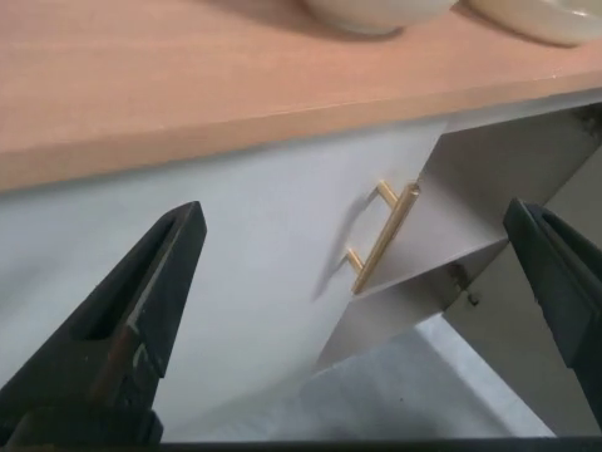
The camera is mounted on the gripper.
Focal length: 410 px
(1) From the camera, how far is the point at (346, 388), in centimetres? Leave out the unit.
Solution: 86.2
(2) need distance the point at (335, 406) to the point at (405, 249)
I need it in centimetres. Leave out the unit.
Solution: 41.0
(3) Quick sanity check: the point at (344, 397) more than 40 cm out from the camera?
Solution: yes
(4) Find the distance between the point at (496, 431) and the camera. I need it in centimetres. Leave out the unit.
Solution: 90.1
